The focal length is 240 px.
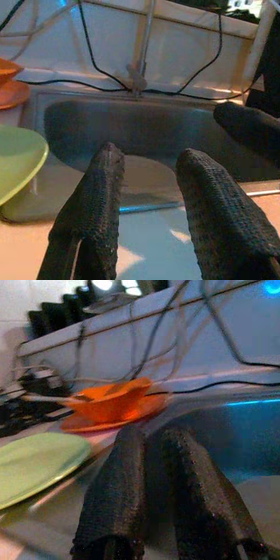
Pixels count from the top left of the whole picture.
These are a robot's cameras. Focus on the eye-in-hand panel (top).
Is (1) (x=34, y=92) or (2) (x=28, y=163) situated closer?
(2) (x=28, y=163)

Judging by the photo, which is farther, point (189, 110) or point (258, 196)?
point (189, 110)

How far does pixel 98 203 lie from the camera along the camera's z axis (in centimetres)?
6.4

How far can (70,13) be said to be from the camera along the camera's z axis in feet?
1.69

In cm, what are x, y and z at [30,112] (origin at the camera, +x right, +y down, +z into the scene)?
(-18.7, -4.6, 39.2)

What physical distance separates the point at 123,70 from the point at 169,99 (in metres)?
0.15

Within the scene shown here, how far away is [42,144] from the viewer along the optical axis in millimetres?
227

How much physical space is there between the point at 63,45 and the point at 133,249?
0.51 m

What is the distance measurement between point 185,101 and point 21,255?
58.7 centimetres

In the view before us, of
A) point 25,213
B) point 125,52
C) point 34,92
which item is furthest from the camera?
point 125,52

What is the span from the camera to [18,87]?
42.8 cm

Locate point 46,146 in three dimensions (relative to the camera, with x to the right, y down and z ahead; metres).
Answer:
(-0.089, 0.007, 0.222)

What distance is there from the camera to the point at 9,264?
0.14m

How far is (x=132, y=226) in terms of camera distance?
7.59 inches

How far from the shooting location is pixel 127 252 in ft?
0.56

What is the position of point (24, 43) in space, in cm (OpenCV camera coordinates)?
(-25.6, -21.4, 50.9)

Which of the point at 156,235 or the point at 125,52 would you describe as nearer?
the point at 156,235

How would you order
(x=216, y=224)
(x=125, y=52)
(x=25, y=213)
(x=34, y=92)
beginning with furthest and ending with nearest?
(x=125, y=52), (x=34, y=92), (x=25, y=213), (x=216, y=224)

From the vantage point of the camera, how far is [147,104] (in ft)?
1.91

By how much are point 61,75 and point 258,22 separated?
564 millimetres

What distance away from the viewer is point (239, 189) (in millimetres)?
70

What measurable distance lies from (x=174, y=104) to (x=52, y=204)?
0.48 m

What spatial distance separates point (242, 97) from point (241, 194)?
65.8cm
